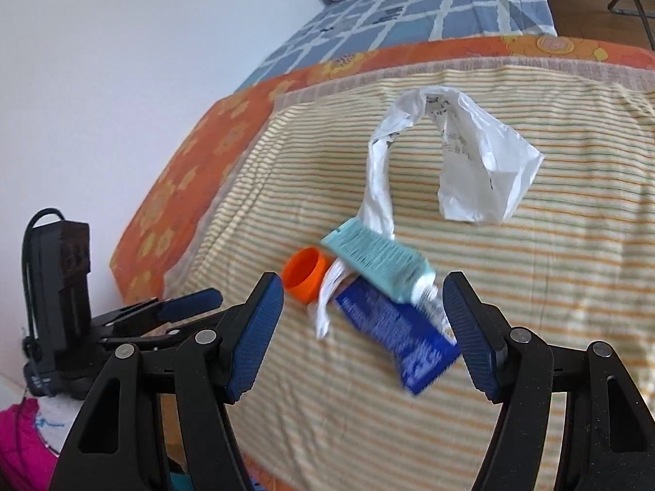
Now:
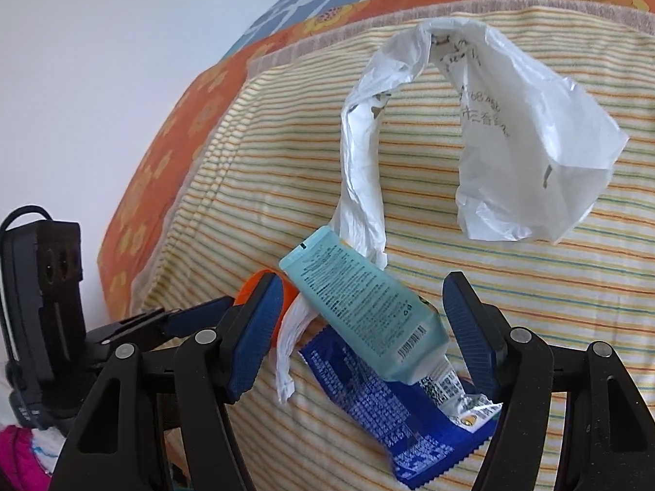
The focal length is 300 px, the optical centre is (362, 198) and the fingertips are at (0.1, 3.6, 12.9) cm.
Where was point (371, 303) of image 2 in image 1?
[387, 257]
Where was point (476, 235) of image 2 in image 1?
[449, 216]
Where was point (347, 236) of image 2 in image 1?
[368, 223]
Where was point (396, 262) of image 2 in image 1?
[400, 241]
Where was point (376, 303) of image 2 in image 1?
[390, 257]
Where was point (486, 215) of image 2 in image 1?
[456, 204]
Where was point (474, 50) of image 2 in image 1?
[452, 108]
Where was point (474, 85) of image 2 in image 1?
[451, 129]
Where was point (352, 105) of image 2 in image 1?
[374, 140]
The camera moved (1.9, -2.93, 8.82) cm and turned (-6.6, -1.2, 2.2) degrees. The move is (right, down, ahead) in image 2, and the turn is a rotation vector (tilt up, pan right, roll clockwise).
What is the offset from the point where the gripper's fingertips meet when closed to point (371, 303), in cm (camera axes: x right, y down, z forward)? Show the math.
Same point in image 1: (387, 257)
Lens distortion: small
Corrected for the turn = (387, 257) rotated by (6.6, 1.2, -2.2) degrees = (394, 221)
Disparity in y = 221 − 303 = -82 px
Pixels from centre = 221 − 198 = 23 px
Depth = (focal length × move down − pixels from centre × move ahead) / disparity = (300 × (-2.93) − 23 × 8.82) / (-82) = (-879 − 202.86) / (-82) = -1081.86 / (-82) = 13.2 cm
Right of the camera ≈ 0.4 cm
Down from the camera ≈ 4.8 cm
Offset = (right, down, depth) − fingertips = (0.4, 4.8, 13.2) − (0.1, 3.6, 12.9) = (0.3, 1.2, 0.3) cm
Is that point where the fingertips would close? maybe
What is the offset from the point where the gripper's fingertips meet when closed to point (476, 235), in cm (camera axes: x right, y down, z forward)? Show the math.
Same point in image 1: (449, 216)
Lens distortion: small
Corrected for the turn = (449, 216) rotated by (6.6, 1.2, -2.2) degrees = (456, 178)
Disparity in y = 178 − 235 = -57 px
Pixels from centre = 178 − 198 = -20 px
Depth = (focal length × move down − pixels from centre × move ahead) / disparity = (300 × (-2.93) − (-20) × 8.82) / (-57) = (-879 − (-176.4)) / (-57) = -702.6 / (-57) = 12.3 cm
Right of the camera ≈ 4.9 cm
Down from the camera ≈ 1.6 cm
Offset = (right, down, depth) − fingertips = (4.9, 1.6, 12.3) − (0.1, 3.6, 12.9) = (4.8, -2.0, -0.6) cm
Is that point where the fingertips would close? no
